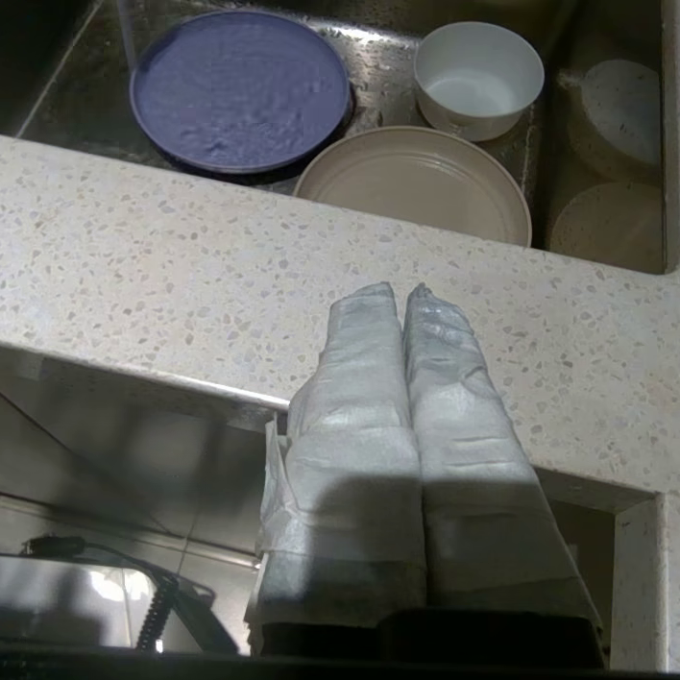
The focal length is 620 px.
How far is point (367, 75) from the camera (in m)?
0.611
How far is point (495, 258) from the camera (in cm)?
26.4
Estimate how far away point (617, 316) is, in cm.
25.4
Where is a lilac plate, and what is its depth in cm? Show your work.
Location: (238, 83)
Edge pixels: (130, 92), (349, 92)
Size in the image = 349 - 130 = 219 px
Actual size ≈ 20.0 cm
Depth = focal length × actual size / size in the image = 620 × 20.0 / 219 = 56.6 cm
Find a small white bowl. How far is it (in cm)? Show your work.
Location: (476, 60)
Edge pixels: (415, 60), (534, 100)
Size in the image = √((534 - 415)² + (100 - 60)²) = 126 px
Actual size ≈ 11.9 cm
Depth = focal length × actual size / size in the image = 620 × 11.9 / 126 = 58.6 cm
